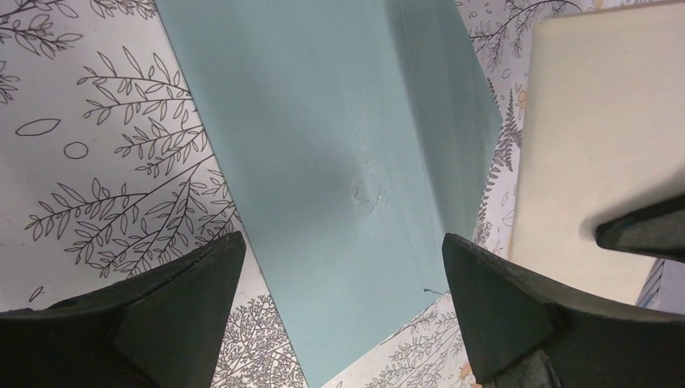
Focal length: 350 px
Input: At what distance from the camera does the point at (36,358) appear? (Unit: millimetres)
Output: Around 54 millimetres.
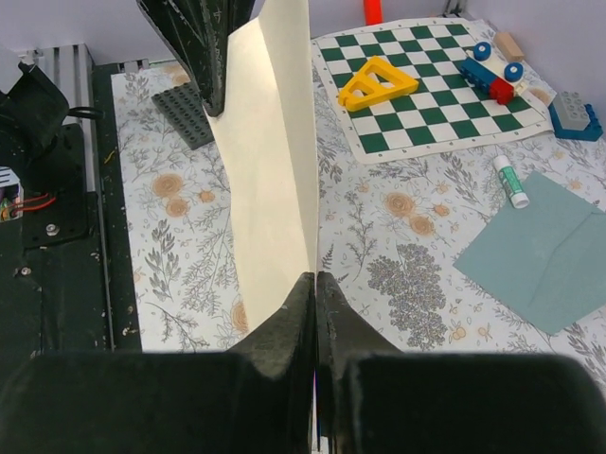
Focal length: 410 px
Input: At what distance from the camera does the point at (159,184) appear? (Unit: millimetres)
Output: Around 542 millimetres.
